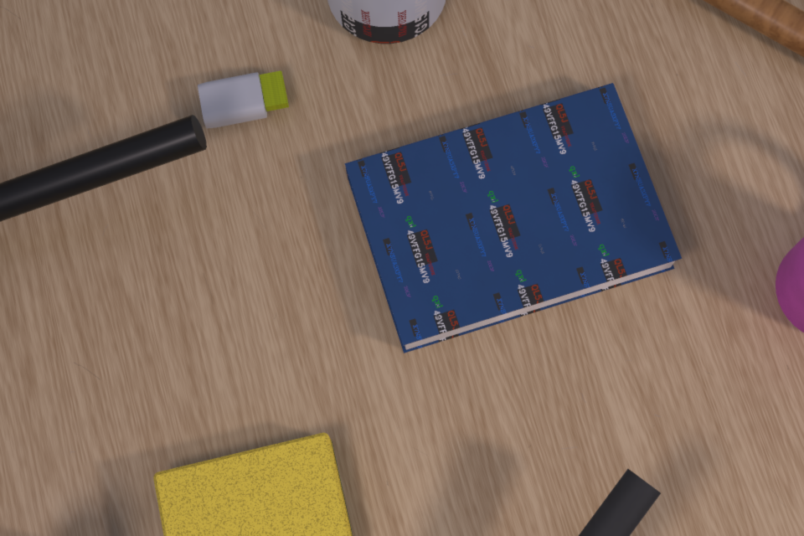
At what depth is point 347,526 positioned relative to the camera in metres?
0.711

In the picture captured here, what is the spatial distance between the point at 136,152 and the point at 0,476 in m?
0.214

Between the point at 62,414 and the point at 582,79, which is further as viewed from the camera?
the point at 582,79

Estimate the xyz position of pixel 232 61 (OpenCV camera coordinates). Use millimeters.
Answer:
(-112, -137, 818)

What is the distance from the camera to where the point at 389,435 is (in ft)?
2.462

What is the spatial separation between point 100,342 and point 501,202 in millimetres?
264

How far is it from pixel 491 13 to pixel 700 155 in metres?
0.167

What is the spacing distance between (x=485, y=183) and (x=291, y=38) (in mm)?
170

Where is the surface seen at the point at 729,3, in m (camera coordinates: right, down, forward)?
(0.212, -0.172, 0.802)

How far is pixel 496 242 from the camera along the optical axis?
75.6 centimetres

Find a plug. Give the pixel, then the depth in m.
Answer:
[241, 98], 0.793 m

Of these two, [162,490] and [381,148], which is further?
[381,148]

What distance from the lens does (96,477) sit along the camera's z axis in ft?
2.450

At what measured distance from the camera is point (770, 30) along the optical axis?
79.9cm

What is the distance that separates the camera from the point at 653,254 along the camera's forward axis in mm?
753

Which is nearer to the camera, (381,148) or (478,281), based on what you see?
(478,281)

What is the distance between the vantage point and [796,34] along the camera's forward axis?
79.2 cm

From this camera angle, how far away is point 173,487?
2.353 feet
